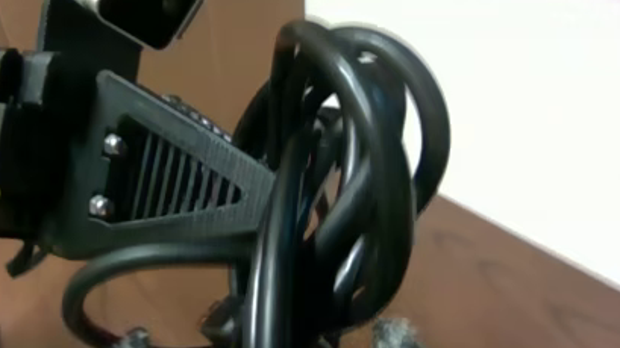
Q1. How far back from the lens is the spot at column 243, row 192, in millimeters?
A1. Approximately 154 millimeters.

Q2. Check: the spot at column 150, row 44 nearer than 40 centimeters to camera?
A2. yes

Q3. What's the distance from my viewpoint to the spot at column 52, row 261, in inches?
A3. It's about 29.8 inches away.

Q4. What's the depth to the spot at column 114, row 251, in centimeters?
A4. The depth is 15.9 centimeters.

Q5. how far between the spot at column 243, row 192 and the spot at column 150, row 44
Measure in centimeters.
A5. The distance is about 8.3 centimeters.

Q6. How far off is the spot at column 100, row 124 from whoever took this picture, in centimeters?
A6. About 16.2 centimeters.

